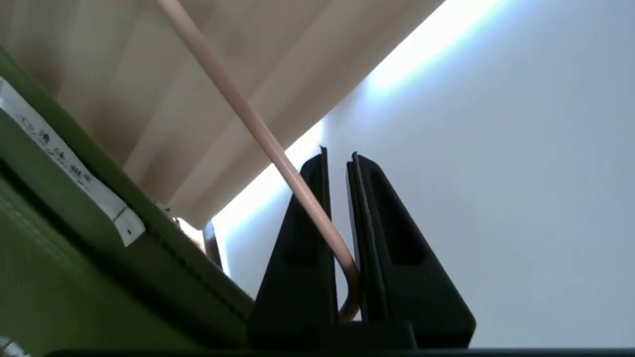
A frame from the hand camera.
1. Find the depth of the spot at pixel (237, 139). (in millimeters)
897 millimeters.
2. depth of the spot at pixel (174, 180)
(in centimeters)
100.4 centimeters.
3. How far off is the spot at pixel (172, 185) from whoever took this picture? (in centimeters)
102.3 centimeters.
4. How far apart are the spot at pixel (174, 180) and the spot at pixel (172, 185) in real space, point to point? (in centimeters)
2.9 centimeters.
